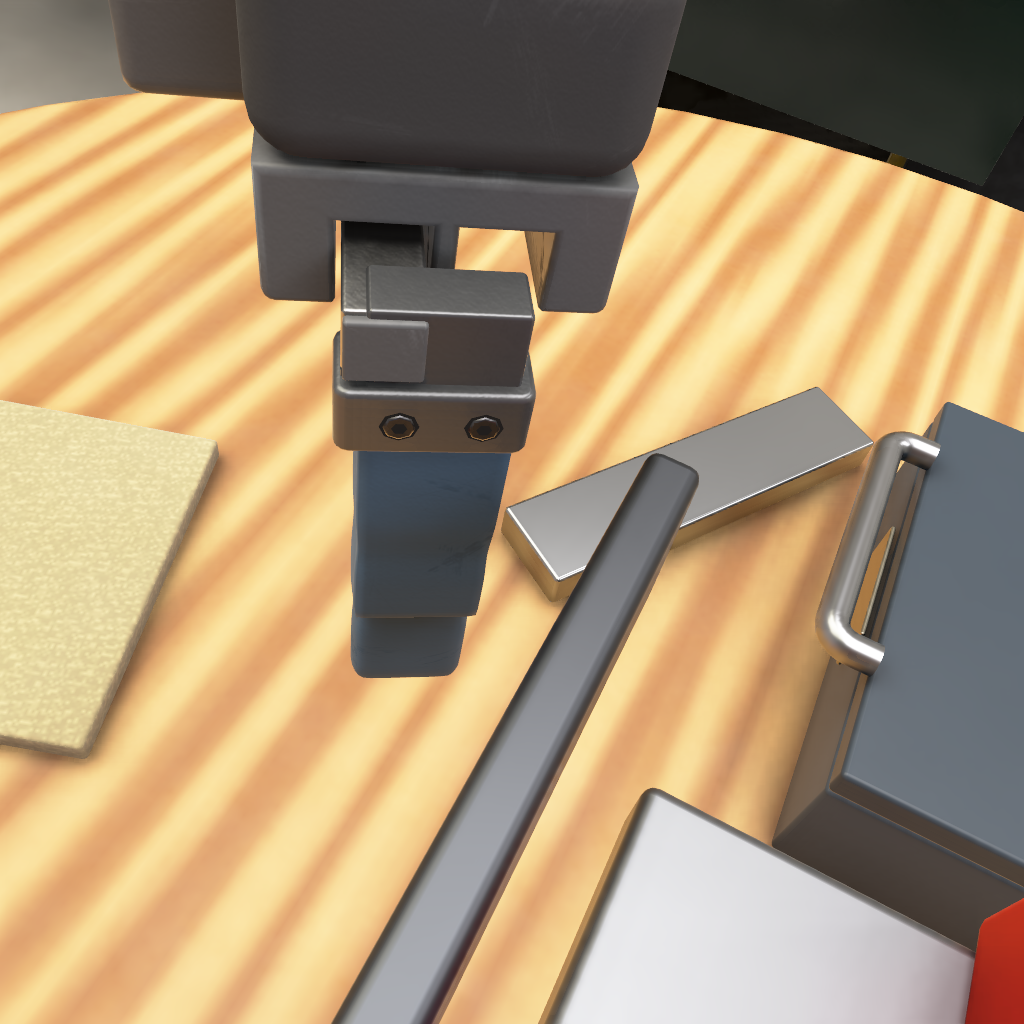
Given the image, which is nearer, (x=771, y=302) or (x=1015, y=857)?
(x=1015, y=857)

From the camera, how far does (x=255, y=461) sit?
0.44 m

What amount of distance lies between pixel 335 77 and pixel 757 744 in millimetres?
337

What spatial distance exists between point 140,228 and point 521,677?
0.33 metres

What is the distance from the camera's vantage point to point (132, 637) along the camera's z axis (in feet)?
1.21

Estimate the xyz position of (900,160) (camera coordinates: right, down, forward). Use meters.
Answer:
(0.771, -0.698, 1.915)

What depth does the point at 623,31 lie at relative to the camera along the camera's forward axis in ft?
0.33

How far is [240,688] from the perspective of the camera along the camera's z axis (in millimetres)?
371

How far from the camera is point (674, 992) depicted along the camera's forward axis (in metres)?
0.12

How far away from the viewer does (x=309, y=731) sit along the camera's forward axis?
0.36 metres

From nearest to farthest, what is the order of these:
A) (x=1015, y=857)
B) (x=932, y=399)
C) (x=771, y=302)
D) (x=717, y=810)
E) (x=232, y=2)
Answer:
(x=232, y=2) < (x=1015, y=857) < (x=717, y=810) < (x=932, y=399) < (x=771, y=302)

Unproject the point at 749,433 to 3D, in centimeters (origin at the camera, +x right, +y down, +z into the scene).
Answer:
(11.5, -3.8, 46.8)

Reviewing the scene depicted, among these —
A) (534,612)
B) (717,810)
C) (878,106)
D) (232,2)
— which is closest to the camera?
(232,2)

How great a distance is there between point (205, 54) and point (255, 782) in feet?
0.89

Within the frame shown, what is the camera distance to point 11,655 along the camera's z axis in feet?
1.16

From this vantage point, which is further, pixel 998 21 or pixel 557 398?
pixel 998 21

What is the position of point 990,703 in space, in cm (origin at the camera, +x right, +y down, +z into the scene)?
(16.4, 6.6, 33.1)

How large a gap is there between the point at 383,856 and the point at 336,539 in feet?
0.46

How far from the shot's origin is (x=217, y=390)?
1.520 feet

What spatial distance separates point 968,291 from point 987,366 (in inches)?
2.71

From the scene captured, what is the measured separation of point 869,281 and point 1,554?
49.5 centimetres

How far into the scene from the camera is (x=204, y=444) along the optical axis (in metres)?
0.43

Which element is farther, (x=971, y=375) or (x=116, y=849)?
(x=971, y=375)
